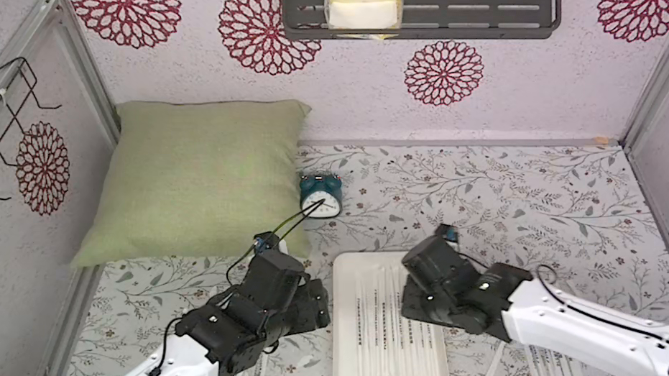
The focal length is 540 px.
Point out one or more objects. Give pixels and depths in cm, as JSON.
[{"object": "yellow sponge pack", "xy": [360, 3], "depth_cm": 92.1}]
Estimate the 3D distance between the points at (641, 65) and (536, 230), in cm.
42.3
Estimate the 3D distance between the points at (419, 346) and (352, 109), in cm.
56.2
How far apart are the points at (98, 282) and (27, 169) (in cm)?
24.7
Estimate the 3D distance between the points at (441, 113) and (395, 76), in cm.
15.2
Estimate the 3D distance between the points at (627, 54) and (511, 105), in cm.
25.4
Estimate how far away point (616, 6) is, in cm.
104.2
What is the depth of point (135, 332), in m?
0.951
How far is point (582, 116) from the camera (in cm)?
123.8
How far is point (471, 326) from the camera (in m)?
0.623
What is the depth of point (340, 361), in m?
0.913
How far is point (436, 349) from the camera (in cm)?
91.8
